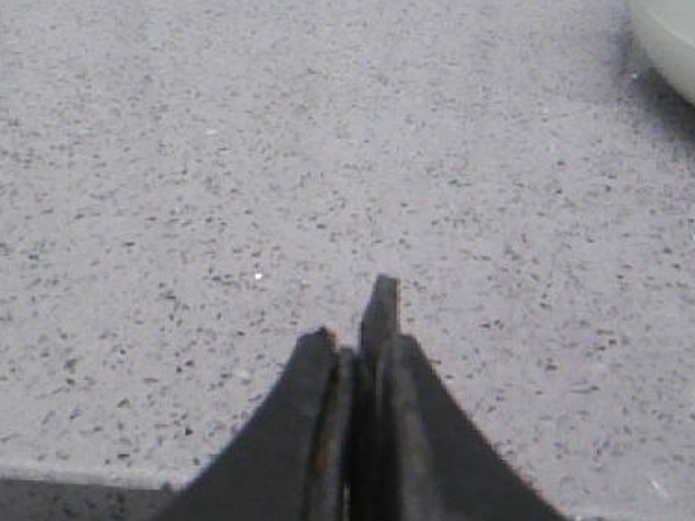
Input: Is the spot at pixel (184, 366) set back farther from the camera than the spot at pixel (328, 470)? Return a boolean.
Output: true
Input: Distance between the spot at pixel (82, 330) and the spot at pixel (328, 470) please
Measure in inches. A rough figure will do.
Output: Around 6 inches.
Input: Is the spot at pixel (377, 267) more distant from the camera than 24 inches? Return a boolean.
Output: false
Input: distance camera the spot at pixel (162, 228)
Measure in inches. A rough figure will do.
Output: 10 inches.
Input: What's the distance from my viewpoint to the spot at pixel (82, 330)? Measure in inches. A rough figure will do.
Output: Roughly 9 inches from the viewpoint.
